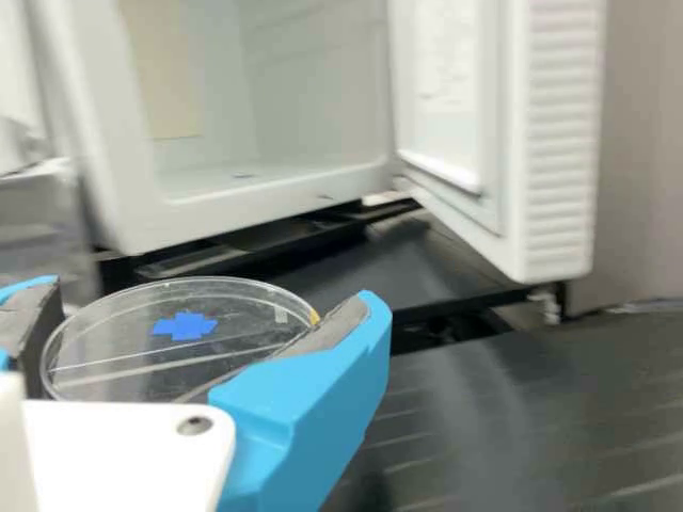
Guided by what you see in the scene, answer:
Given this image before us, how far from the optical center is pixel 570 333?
0.24 m

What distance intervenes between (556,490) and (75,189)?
32.5cm

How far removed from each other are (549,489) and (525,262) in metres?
0.12

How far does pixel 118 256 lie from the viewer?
0.37 m

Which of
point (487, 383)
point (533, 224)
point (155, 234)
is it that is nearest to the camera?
point (487, 383)

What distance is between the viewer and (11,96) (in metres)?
0.39

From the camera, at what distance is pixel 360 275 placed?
37.5cm

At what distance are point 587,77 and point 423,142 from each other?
7.81 inches

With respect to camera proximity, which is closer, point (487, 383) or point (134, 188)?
point (487, 383)

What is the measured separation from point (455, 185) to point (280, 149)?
0.38 m

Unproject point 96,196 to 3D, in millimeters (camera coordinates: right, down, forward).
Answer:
(-187, -44, 352)

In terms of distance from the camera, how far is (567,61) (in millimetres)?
212

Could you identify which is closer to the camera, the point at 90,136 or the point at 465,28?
the point at 465,28

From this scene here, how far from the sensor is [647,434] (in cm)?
16.9

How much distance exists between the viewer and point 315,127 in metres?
0.59

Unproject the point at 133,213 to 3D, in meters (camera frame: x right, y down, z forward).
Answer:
(-0.157, -0.031, 0.347)

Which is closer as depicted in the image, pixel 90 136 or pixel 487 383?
pixel 487 383

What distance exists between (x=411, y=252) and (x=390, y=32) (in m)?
0.23

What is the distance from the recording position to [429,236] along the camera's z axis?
1.517 ft

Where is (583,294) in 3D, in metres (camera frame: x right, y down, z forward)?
(0.174, 0.029, 0.344)

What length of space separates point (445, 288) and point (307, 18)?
0.40m

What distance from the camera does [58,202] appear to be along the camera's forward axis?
31.5 centimetres

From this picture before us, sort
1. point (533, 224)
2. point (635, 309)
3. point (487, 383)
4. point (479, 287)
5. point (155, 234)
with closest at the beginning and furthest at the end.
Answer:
point (487, 383)
point (533, 224)
point (635, 309)
point (479, 287)
point (155, 234)
